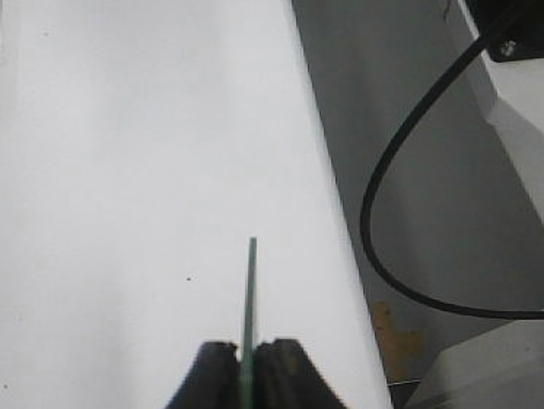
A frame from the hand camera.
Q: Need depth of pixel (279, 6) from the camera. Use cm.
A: Estimated at 44.5 cm.
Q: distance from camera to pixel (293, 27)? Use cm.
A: Maybe 43.8 cm.
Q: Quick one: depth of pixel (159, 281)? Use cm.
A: I'd estimate 33.7 cm.
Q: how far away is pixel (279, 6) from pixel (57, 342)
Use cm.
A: ~24.6 cm
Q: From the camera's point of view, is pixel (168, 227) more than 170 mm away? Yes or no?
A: Yes.
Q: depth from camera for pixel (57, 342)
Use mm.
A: The camera is 315 mm from pixel (57, 342).
